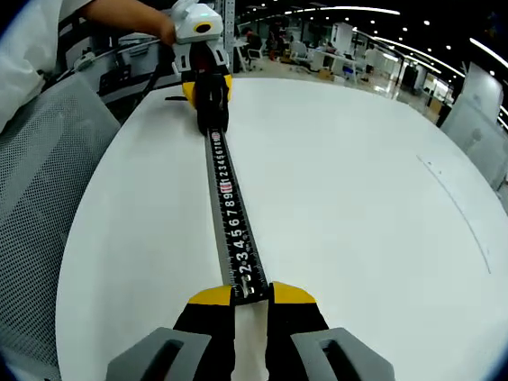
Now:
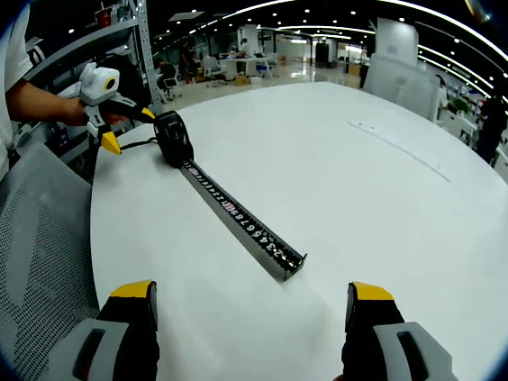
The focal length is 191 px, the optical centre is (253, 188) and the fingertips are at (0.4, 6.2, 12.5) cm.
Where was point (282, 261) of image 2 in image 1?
[243, 281]
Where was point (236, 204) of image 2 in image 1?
[235, 187]
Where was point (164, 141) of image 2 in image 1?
[199, 102]
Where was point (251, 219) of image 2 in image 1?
[241, 212]
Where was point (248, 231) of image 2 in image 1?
[228, 225]
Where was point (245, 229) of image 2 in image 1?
[226, 221]
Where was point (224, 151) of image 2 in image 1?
[262, 134]
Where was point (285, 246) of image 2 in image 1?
[258, 264]
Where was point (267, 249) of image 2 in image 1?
[234, 258]
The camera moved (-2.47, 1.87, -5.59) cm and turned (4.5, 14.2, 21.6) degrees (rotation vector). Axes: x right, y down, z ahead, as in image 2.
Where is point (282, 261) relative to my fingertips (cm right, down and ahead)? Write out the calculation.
In image 1: (243, 281)
Lens distortion: too large to triangulate
Depth ≈ 15.8 cm
Right of the camera ≈ 2.6 cm
Down from the camera ≈ 6.4 cm
From the fingertips = (right, down, depth) - fingertips = (2.6, 6.4, 15.8) - (0.4, 6.2, 12.5) = (2.2, 0.2, 3.3) cm
Between the fingers? no
